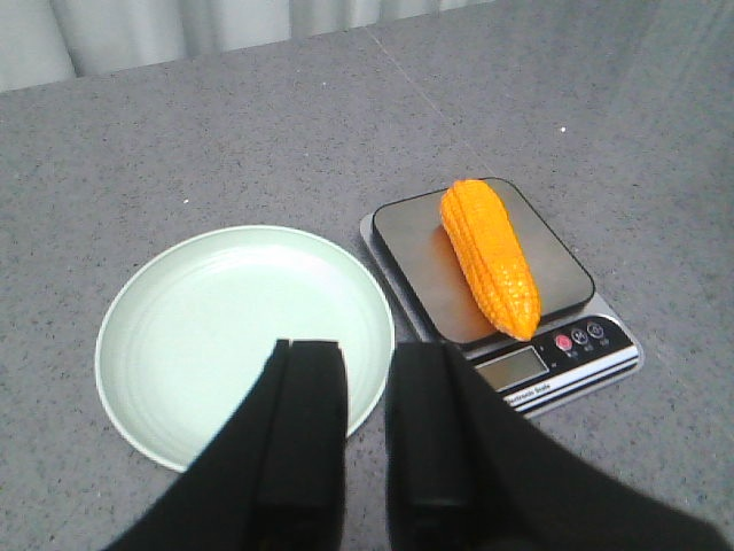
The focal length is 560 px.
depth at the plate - 40.8cm
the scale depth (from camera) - 40.2cm
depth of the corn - 40.8cm
